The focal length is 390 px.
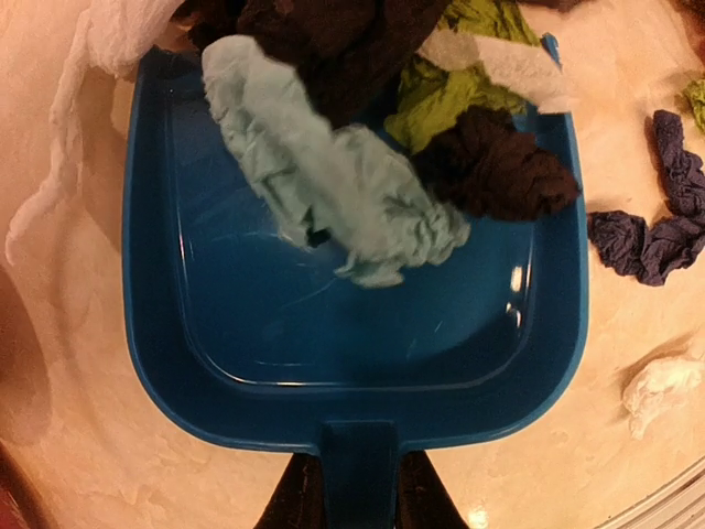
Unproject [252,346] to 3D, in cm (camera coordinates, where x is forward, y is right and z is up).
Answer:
(10.8, -2.9, -2.3)

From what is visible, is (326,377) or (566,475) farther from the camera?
(566,475)

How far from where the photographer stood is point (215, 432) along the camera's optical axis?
8.1cm

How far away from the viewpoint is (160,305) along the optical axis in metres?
0.095

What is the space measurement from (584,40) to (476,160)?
7.8 cm

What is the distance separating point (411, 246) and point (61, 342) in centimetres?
14.7

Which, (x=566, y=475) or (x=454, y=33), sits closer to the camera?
(x=454, y=33)

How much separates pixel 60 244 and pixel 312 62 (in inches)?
4.77

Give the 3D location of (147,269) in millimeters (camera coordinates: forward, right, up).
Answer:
(91, -53, -1)

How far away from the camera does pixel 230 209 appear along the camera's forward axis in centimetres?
10.5

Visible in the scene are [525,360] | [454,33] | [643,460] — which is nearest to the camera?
[454,33]

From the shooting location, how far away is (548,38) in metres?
0.089

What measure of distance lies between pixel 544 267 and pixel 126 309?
109mm

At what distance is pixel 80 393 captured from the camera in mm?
135

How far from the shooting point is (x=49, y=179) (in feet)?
0.383

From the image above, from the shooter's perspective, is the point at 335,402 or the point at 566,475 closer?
the point at 335,402

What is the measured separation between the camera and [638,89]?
10.4cm

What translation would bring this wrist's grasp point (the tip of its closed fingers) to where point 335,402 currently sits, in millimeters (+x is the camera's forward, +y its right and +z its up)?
(5, -6, 14)

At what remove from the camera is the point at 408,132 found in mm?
85

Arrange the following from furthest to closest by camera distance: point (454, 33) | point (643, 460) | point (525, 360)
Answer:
point (643, 460), point (525, 360), point (454, 33)

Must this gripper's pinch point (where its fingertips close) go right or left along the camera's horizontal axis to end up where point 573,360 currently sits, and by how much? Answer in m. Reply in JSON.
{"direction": "right", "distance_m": 0.051}

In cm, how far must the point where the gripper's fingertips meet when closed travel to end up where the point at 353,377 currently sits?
2.3

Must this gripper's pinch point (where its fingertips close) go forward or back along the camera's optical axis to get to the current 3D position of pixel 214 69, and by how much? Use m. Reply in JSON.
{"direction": "back", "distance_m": 0.023}

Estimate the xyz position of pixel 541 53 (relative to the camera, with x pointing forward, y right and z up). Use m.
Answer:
(0.073, 0.043, 0.048)

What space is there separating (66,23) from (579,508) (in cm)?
31.2

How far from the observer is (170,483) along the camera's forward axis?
142 millimetres

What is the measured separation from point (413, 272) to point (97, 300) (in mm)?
116
